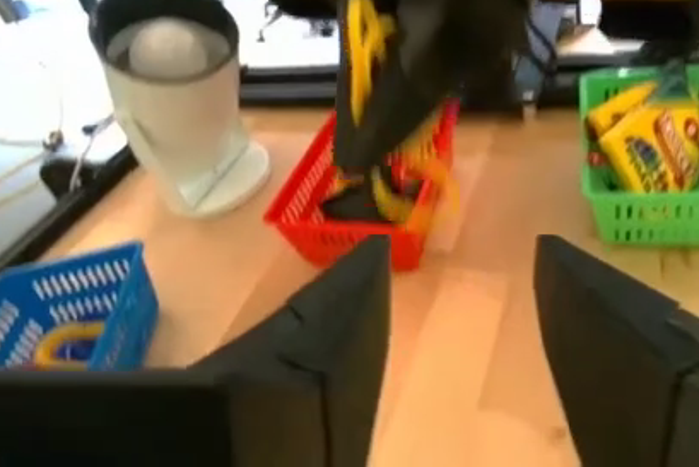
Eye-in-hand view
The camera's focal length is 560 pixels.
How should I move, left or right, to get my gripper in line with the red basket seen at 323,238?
Left.
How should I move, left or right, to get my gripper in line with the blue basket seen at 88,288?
Left.
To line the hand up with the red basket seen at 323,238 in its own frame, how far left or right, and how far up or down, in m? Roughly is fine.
0.07 meters to the left, then 0.13 meters down.
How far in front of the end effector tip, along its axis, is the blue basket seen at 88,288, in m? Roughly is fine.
Roughly 0.26 meters.
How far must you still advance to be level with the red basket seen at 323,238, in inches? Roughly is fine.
Roughly 10 inches.
